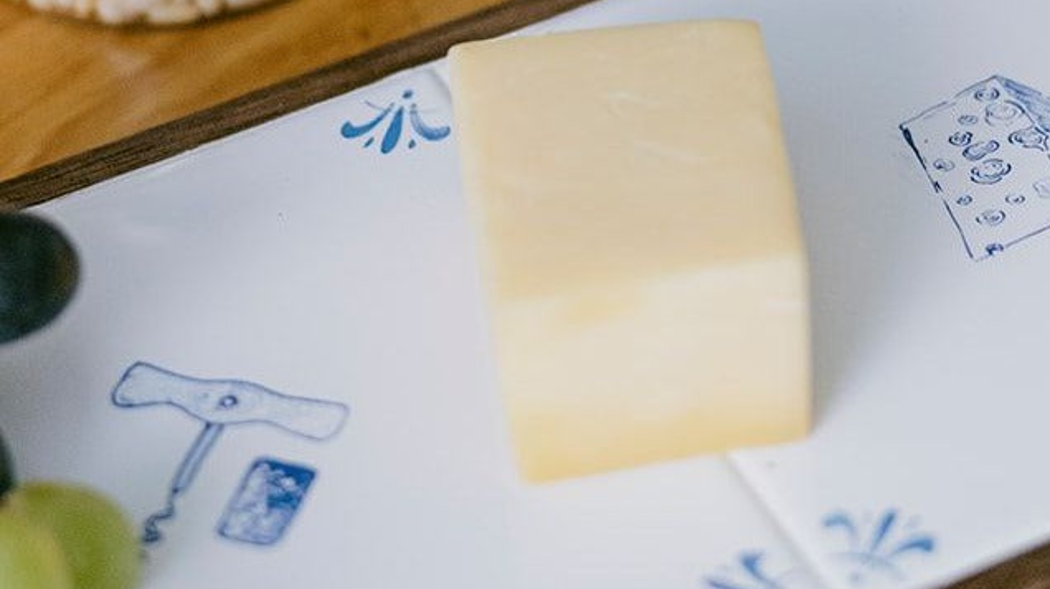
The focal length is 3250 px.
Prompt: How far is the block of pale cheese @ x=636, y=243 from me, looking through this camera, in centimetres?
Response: Around 55.3 centimetres.

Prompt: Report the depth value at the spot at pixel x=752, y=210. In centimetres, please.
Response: Estimated at 55.8 centimetres.

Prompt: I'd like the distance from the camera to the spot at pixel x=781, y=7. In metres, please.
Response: The camera is 0.665 metres from the spot at pixel x=781, y=7.

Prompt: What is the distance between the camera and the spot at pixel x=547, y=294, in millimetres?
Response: 546 millimetres.

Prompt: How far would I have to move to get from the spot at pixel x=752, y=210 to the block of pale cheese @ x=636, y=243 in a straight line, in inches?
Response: Around 0.8 inches.

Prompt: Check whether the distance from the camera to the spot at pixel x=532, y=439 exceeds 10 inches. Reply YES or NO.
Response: YES

